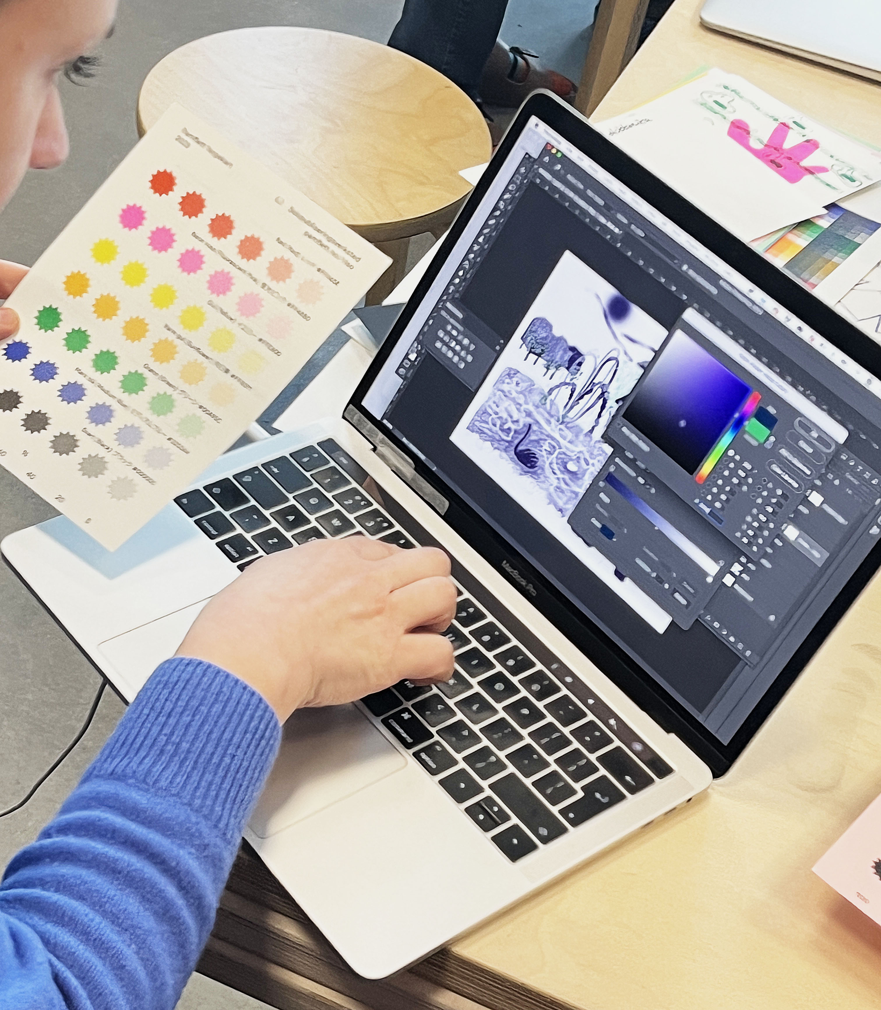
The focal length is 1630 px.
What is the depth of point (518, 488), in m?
0.906
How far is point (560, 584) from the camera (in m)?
0.893
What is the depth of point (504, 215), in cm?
90.3
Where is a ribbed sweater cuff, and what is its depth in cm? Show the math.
Location: (196, 741)
Edges: (121, 719), (271, 766)
Span in pixels = sqrt((271 - 121)**2 + (766 - 719)**2) = 157 px
Actual span ~ 7.3 cm
Distance from the camera = focal length * actual span / span in pixels = 1630 * 7.3 / 157 = 75.8 cm
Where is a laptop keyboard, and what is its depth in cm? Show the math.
Location: (490, 688)
Edges: (243, 470), (599, 813)
Span in pixels = sqrt((599 - 243)**2 + (813 - 470)**2) = 494 px
Actual span ~ 25.8 cm
Distance from the camera = focal length * actual span / span in pixels = 1630 * 25.8 / 494 = 85.1 cm
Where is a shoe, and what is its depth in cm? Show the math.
Location: (518, 78)
Edges: (483, 72), (577, 89)
Span in pixels = sqrt((577 - 483)**2 + (89 - 72)**2) = 96 px
Actual span ~ 13.2 cm
Distance from the camera = focal length * actual span / span in pixels = 1630 * 13.2 / 96 = 224.1 cm
